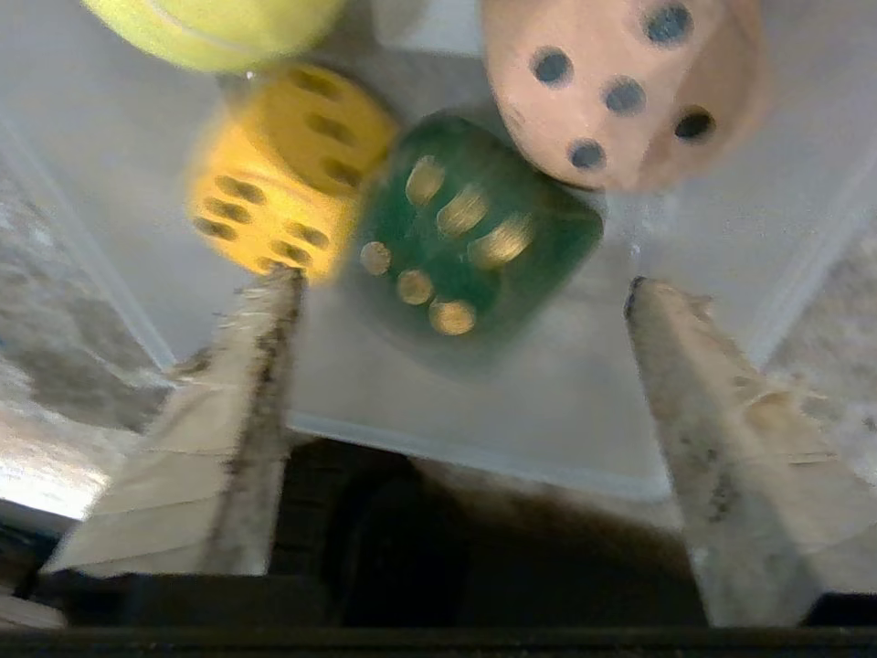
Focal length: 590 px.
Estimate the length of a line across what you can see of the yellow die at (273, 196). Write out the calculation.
Physical span ≈ 6.4 cm
Edge pixels: (241, 266), (332, 70)
Apparent span = sqrt((332 - 241)^2 + (266 - 70)^2) = 216 px
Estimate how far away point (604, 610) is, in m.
0.353
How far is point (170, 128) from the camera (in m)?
0.225
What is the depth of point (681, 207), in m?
0.191
